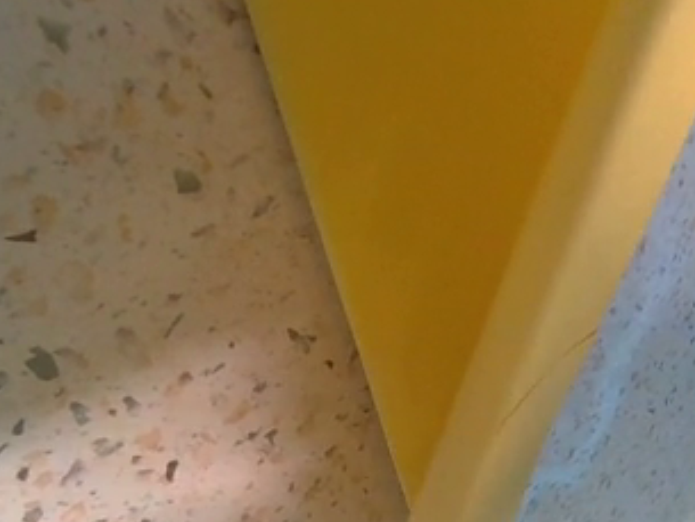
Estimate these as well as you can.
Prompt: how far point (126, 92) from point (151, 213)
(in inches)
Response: 0.6 inches

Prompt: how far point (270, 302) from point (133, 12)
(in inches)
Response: 1.7 inches

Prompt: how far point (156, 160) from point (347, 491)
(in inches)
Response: 3.1 inches

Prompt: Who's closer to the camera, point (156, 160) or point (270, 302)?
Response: point (156, 160)

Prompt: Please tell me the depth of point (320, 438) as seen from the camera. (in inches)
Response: 5.6 inches

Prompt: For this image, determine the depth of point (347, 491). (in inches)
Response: 6.1 inches

